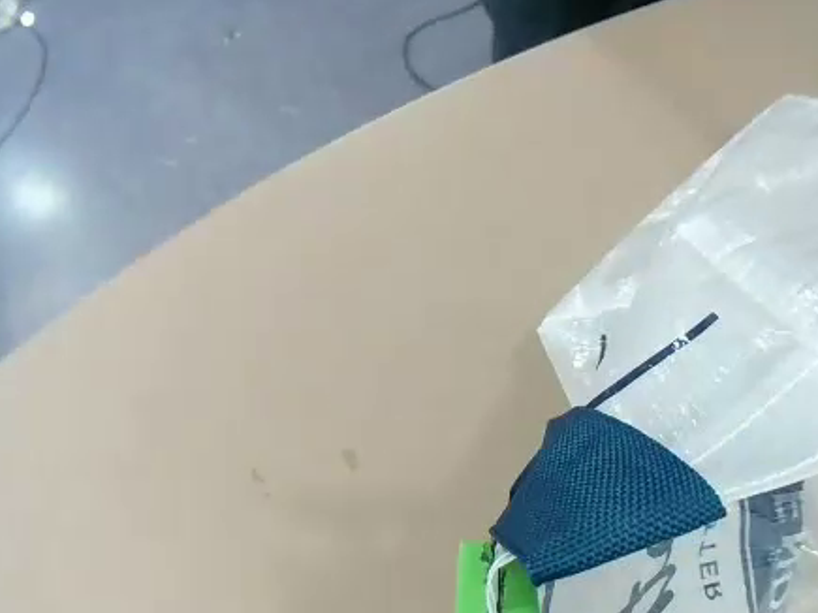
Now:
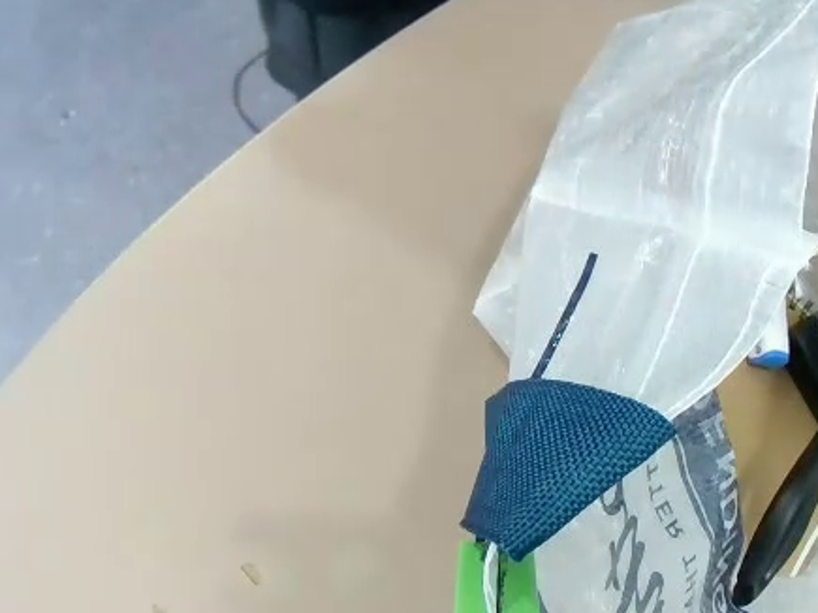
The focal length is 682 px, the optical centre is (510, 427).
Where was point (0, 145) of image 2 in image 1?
[161, 52]
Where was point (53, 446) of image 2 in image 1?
[195, 313]
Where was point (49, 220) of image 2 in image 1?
[195, 133]
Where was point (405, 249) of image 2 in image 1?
[551, 216]
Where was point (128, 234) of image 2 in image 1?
[270, 162]
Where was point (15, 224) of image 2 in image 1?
[161, 129]
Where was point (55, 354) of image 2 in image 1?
[216, 235]
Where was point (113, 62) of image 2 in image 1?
out of view
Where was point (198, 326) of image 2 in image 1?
[355, 239]
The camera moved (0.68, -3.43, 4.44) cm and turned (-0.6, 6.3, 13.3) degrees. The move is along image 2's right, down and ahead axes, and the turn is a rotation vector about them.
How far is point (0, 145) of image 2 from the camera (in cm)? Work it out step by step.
Match in image 1: (161, 52)
Lens distortion: too large to triangulate
Depth by eye ≈ 124.2 cm
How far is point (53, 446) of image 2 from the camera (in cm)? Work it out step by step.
Match in image 1: (195, 313)
Lens distortion: too large to triangulate
Depth by eye ≈ 33.0 cm
